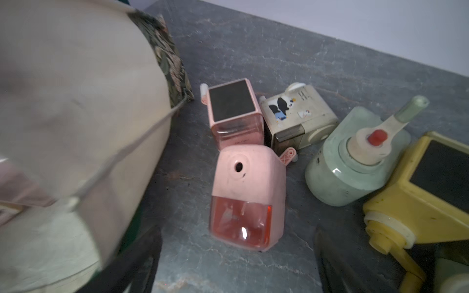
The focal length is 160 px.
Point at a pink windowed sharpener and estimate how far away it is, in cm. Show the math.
Location: (235, 114)
Endpoints: (208, 117), (260, 110)
Size in pixels = sqrt((260 - 208)**2 + (117 - 110)**2) = 52 px
True size ~ 5.2 cm
Depth = focal length * true size / size in pixels = 160 * 5.2 / 52 = 16.0 cm
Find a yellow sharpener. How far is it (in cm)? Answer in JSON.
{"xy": [417, 212], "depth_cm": 12.1}
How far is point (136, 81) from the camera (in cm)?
15.8
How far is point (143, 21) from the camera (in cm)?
19.2
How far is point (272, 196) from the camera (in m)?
0.128
